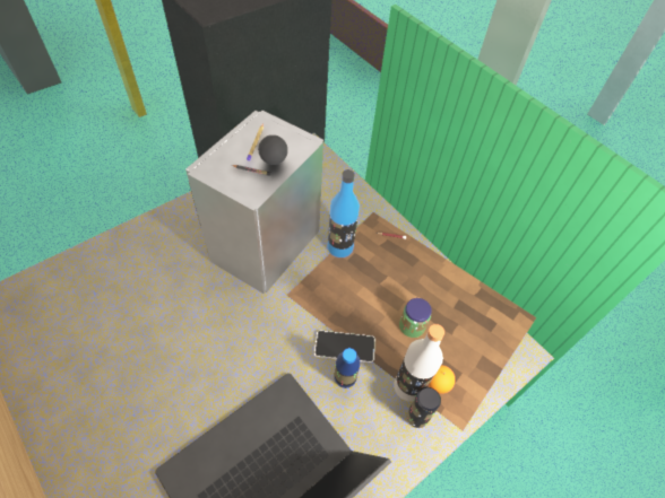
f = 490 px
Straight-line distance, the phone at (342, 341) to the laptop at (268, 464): thirty-four centimetres.
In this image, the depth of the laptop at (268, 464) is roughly one hundred seven centimetres.
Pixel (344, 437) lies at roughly one hundred thirteen centimetres from the camera.
